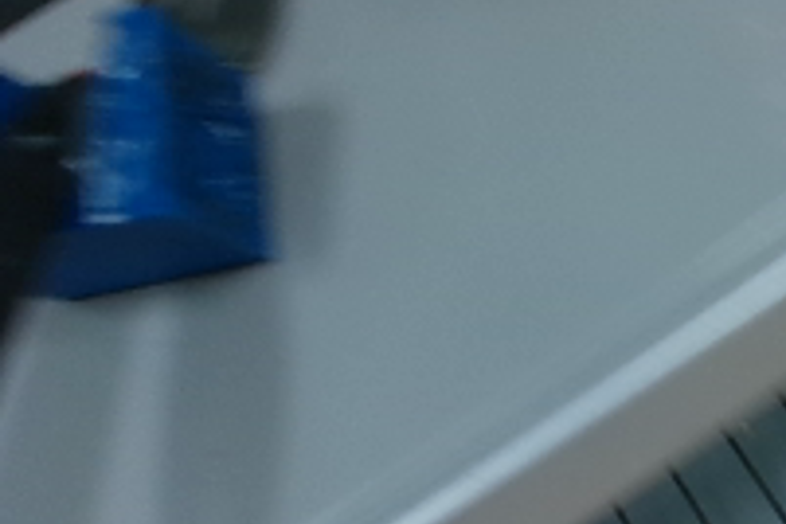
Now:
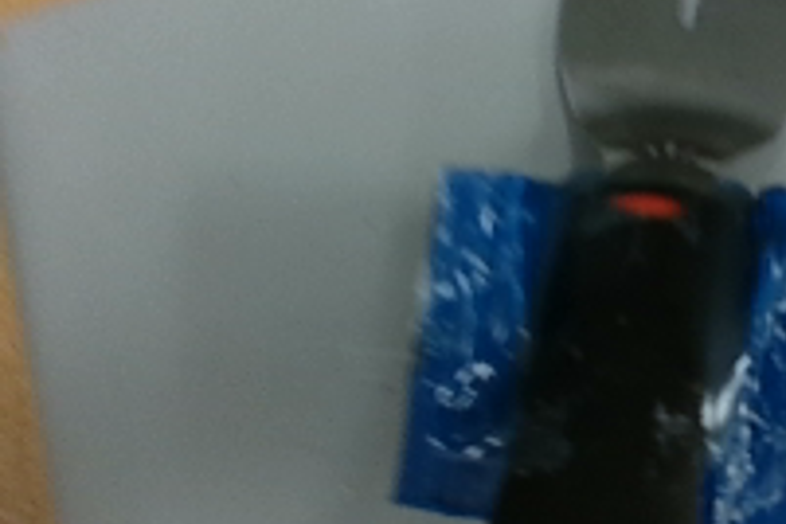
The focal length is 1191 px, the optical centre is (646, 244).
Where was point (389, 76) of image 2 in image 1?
hidden
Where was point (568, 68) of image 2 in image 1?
hidden
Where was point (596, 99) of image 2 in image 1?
hidden
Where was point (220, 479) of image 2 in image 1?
out of view
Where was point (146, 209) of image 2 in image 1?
out of view
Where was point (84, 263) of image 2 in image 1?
out of view
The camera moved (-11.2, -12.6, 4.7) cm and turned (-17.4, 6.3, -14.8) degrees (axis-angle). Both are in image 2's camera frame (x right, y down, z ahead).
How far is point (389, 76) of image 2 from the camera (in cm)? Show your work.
Same point in image 1: hidden, so can't triangulate
Depth by eye: about 19.7 cm
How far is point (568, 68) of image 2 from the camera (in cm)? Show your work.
Same point in image 1: hidden, so can't triangulate
Depth by eye: about 19.2 cm
